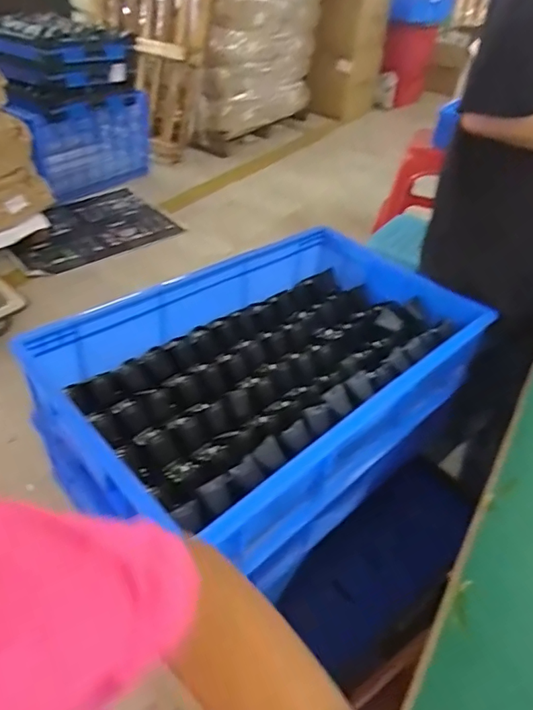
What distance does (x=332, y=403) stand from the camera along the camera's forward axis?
2.237ft

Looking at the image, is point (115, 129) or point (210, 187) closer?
point (115, 129)

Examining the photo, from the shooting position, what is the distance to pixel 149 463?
0.662 meters

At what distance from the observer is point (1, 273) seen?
1.821 meters

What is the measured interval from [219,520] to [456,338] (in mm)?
463

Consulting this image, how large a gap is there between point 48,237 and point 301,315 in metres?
1.588

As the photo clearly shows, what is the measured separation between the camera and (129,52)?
87.38 inches

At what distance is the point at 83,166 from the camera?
2.495m

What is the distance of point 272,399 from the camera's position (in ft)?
2.496

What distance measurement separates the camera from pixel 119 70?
2251mm

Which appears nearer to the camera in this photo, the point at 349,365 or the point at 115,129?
the point at 349,365

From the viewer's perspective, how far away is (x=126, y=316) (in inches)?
30.00

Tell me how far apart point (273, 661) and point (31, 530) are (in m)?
0.131

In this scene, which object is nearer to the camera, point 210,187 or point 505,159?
point 505,159

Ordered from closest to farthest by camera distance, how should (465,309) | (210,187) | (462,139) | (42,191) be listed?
(462,139), (465,309), (42,191), (210,187)

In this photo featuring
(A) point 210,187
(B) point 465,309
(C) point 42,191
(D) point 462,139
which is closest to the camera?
(D) point 462,139

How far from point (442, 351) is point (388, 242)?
2.512ft

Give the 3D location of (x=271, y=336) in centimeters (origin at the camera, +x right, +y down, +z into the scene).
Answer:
(0.8, -3.2, 85.5)

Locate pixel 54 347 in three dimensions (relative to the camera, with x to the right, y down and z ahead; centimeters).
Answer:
(-29.1, -1.0, 69.0)

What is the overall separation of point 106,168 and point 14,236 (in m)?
0.780

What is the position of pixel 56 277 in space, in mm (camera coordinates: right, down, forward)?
(-833, -308, 1998)

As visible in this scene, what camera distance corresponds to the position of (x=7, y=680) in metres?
0.196

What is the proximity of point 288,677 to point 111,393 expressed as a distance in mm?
560
